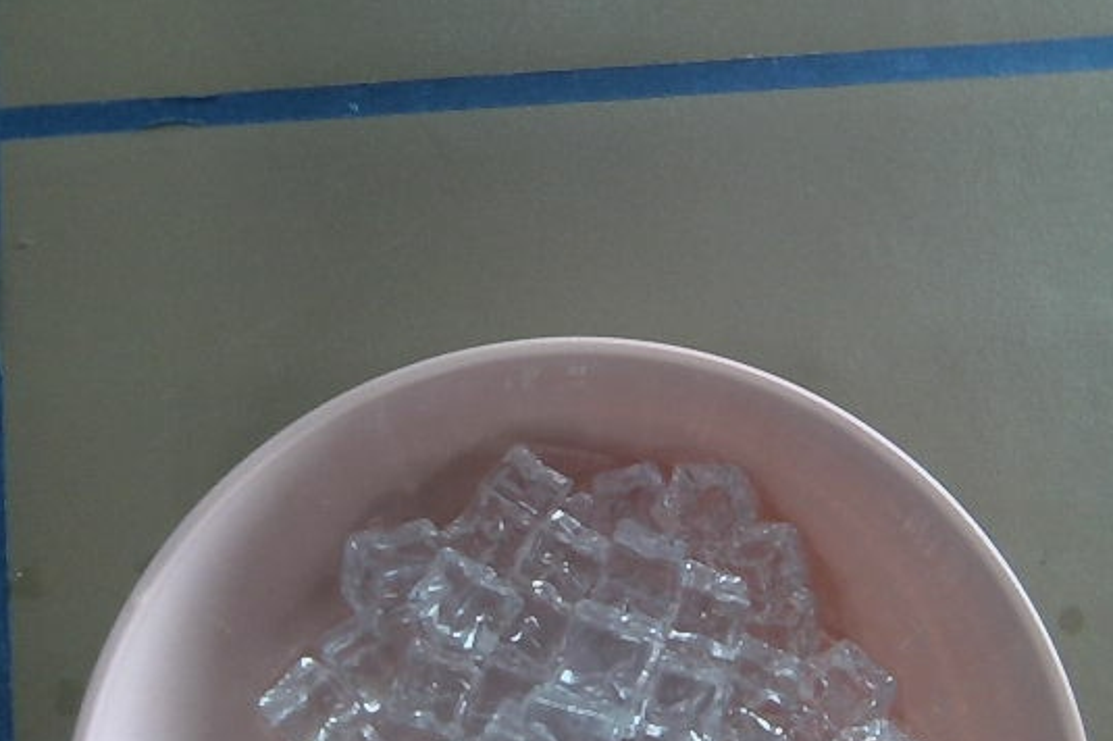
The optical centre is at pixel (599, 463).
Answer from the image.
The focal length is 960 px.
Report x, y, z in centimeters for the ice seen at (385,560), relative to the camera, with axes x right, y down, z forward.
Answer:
(-5.5, 2.5, 24.8)
